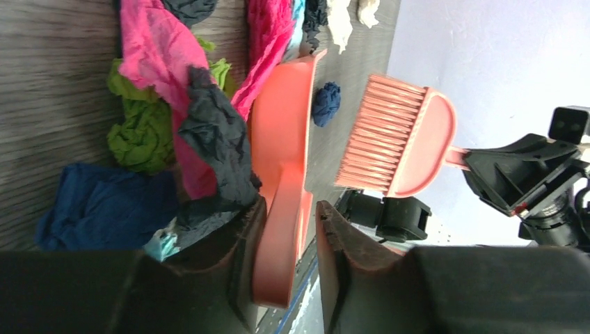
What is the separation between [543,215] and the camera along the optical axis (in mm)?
358

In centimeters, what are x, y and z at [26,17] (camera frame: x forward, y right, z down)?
(7.4, -6.7, -3.8)

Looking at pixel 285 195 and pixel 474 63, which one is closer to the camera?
pixel 285 195

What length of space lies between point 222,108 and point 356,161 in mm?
234

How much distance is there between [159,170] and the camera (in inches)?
4.21

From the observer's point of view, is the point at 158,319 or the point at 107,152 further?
the point at 107,152

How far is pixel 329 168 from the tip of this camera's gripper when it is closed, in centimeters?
27.4

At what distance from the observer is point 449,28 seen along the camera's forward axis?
26.89 inches

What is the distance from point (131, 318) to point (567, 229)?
48.5 cm

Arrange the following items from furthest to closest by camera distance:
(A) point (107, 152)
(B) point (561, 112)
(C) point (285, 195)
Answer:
(B) point (561, 112) → (C) point (285, 195) → (A) point (107, 152)

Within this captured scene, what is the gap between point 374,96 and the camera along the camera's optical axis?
29.0cm

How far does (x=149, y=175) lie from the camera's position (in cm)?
10.5

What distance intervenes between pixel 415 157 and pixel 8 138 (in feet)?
1.03

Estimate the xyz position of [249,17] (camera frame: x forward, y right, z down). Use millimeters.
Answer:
(155, -24, -79)

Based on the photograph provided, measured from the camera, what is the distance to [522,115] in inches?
27.08

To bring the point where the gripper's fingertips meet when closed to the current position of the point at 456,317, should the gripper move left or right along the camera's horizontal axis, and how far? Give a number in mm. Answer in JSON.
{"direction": "right", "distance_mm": 19}

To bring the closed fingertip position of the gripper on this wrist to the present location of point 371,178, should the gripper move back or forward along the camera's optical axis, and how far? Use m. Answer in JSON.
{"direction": "forward", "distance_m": 0.166}

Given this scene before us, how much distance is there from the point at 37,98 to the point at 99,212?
35 mm

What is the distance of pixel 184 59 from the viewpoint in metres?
0.10

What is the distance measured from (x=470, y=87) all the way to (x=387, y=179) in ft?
1.78

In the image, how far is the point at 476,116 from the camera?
0.72 m

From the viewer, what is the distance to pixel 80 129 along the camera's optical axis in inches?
3.64

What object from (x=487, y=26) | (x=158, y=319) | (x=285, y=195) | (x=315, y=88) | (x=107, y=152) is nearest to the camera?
(x=158, y=319)

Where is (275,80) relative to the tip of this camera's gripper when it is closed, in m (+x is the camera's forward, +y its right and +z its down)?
(0.004, -0.007, -0.063)

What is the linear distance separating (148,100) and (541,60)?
2.701 feet

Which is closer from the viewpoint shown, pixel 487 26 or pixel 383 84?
pixel 383 84

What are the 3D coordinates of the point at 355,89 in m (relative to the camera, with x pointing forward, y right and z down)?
(0.450, 0.090, -0.119)
